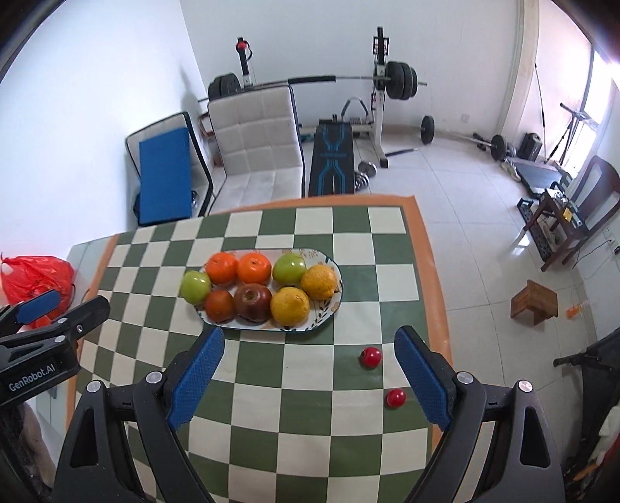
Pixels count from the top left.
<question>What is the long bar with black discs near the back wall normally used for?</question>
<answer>Weight lifting</answer>
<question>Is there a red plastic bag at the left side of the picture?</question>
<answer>Yes, there is</answer>
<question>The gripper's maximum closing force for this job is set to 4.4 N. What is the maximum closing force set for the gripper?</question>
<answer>The maximum closing force is 4.4 N.</answer>
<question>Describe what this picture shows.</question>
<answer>A gripper's view of a checked table with a plate of mixed fruit, in a white room with chairs and exercise equipment.</answer>
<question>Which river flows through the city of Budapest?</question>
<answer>The Danube flows through Budapest.</answer>
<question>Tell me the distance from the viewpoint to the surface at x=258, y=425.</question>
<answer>0.311 m</answer>
